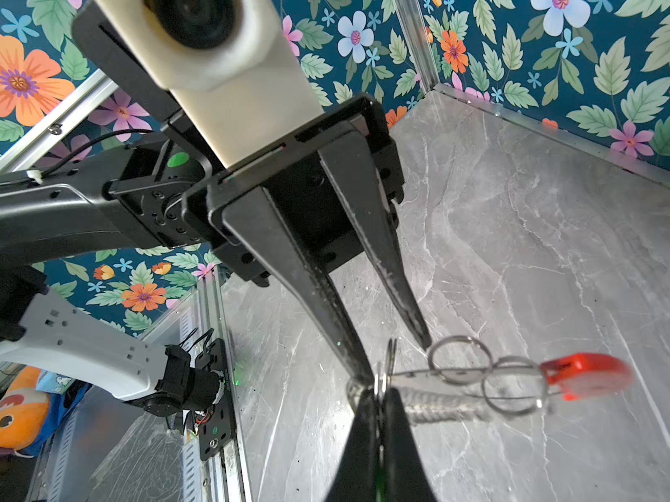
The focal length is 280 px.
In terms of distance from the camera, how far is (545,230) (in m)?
0.367

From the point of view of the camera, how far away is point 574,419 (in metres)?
0.270

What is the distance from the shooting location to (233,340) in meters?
0.635

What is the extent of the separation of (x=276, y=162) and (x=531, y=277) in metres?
0.377

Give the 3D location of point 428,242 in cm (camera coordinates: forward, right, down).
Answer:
(47.1, 16.5, -1.4)

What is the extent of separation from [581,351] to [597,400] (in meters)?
0.048

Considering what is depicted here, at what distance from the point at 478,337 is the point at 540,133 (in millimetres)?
366

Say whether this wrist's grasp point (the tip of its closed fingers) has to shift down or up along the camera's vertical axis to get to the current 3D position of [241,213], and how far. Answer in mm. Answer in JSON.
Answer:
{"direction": "up", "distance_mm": 62}

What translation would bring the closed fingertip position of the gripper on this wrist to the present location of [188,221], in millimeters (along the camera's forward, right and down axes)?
(42, -78, -60)

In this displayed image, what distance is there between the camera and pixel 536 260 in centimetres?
35.7

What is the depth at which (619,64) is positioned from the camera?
0.300 meters

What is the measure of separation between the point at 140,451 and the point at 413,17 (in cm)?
101.1

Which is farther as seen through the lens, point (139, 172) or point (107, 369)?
point (107, 369)

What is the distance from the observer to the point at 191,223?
137 millimetres

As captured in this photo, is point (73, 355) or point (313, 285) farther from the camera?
point (73, 355)

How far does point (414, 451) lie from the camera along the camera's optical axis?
2.63 inches

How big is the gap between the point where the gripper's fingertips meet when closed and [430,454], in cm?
32.2

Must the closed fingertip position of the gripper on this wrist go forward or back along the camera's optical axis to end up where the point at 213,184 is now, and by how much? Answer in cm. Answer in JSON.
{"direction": "forward", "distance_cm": 4.1}

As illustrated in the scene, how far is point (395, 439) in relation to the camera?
0.070 meters

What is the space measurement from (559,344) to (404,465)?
1.163 feet

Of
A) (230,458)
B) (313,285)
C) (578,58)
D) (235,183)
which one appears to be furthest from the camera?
(230,458)

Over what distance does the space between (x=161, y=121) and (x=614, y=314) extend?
0.461m

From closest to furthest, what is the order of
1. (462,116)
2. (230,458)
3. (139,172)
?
(139,172)
(230,458)
(462,116)

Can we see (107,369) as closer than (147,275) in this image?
Yes

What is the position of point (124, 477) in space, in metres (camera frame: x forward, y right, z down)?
(0.617, -0.392, 0.401)

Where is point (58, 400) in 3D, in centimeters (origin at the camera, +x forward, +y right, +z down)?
(83.1, -67.5, 34.6)

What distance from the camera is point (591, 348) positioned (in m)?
0.285
